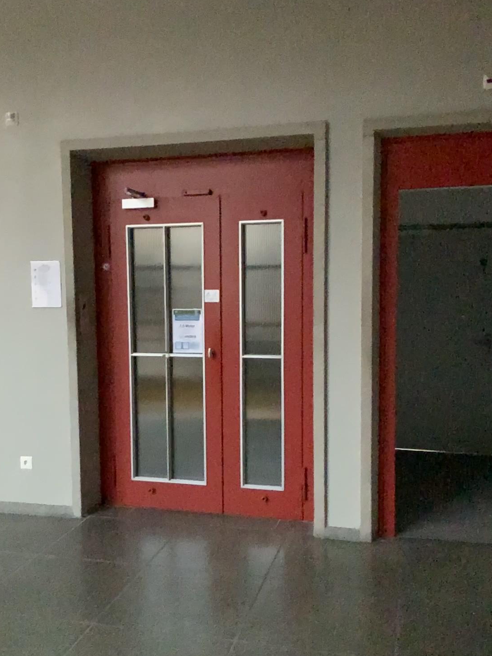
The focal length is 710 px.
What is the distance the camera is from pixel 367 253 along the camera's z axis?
424cm

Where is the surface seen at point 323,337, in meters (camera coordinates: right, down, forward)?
(0.46, 0.06, 4.24)

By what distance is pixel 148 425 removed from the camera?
4.92 meters

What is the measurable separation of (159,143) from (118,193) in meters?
0.50

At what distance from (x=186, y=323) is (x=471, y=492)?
2.32m

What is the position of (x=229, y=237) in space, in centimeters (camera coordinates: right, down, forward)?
(-11, -59, 461)

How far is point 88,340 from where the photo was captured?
4708 millimetres

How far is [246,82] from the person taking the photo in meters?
4.28

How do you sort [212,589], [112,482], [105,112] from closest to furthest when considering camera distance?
[212,589] → [105,112] → [112,482]

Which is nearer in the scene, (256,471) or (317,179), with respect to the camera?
(317,179)

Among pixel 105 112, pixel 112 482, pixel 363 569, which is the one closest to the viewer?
pixel 363 569

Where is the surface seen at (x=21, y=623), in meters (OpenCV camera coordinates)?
(-1.02, 1.34, 3.15)

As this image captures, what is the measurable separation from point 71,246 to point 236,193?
1129 millimetres

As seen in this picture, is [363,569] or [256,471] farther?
[256,471]

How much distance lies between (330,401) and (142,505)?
154cm

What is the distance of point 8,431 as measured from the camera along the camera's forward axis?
15.8 feet

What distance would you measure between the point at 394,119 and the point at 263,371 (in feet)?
5.72

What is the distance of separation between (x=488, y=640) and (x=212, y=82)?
10.9 feet

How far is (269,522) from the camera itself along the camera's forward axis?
4.56 meters

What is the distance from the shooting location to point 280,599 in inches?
135

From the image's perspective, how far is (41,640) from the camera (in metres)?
3.01

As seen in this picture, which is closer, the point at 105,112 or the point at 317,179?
the point at 317,179

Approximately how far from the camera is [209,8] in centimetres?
430
